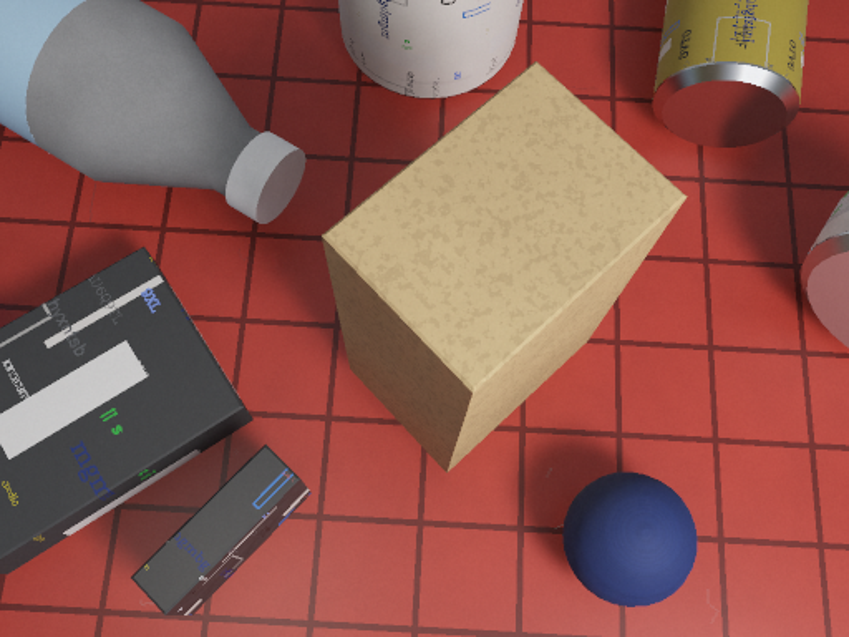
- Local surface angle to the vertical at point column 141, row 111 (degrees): 56
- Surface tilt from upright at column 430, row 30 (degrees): 0
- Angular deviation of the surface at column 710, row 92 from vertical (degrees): 0
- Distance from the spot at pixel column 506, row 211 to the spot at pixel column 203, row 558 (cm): 14.2
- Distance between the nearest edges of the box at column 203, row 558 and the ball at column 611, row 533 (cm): 8.6
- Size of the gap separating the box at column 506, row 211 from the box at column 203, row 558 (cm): 4.0
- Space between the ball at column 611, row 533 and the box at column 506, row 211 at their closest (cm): 3.6
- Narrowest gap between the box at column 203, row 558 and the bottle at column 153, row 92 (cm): 8.0
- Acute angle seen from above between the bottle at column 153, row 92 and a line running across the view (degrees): 32
